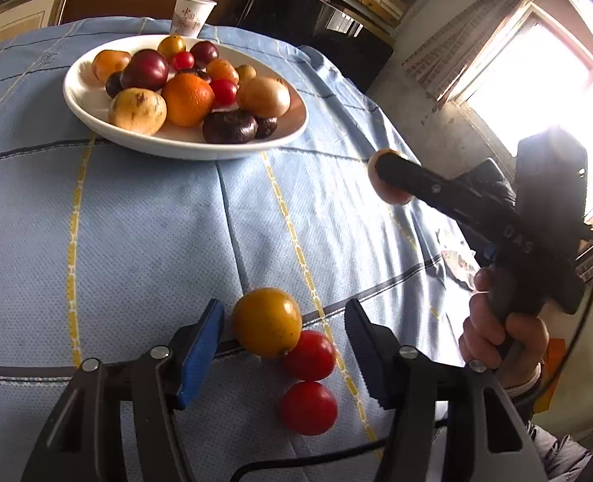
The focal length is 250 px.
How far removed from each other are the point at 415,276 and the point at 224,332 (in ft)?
0.68

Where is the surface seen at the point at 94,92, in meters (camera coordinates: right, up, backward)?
(-0.185, 0.140, -0.143)

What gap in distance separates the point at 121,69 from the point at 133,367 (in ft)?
0.80

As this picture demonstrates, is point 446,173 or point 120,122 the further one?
point 446,173

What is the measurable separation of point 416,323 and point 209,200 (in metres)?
0.21

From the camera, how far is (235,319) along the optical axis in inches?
4.67

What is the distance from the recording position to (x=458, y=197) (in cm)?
11.4

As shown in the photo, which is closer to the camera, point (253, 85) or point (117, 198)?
point (117, 198)

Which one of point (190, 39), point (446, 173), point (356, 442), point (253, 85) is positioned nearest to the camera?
point (356, 442)

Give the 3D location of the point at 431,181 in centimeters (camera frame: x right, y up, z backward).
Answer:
(7.7, 3.3, -12.4)

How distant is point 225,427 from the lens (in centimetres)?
10.0

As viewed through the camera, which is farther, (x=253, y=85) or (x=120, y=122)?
(x=253, y=85)

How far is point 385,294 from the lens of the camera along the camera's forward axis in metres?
0.22

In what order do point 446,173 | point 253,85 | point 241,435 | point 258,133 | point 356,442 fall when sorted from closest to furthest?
point 241,435, point 356,442, point 253,85, point 258,133, point 446,173

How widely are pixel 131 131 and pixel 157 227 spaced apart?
6.8 centimetres

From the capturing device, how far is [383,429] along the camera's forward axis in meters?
0.14

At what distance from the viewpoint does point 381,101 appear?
4.703ft

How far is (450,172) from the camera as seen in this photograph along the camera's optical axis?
1245mm

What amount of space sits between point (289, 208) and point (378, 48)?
62.18 inches

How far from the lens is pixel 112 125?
0.363 ft

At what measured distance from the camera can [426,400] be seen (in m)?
0.05

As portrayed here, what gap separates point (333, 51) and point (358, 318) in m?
1.50

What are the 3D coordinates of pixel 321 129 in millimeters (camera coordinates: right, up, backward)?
(36, 153, -319)
